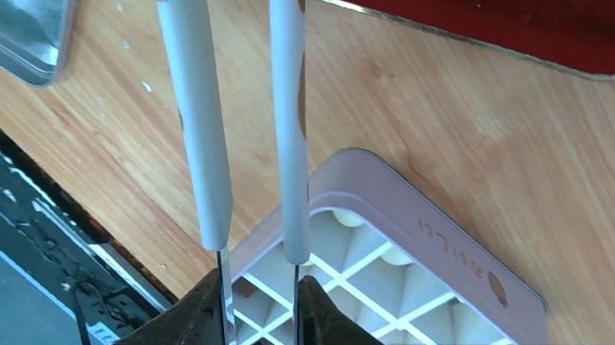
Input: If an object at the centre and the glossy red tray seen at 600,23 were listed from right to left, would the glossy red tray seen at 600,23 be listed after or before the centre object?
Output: Before.
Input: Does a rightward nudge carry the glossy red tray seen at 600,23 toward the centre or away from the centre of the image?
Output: Away from the centre.
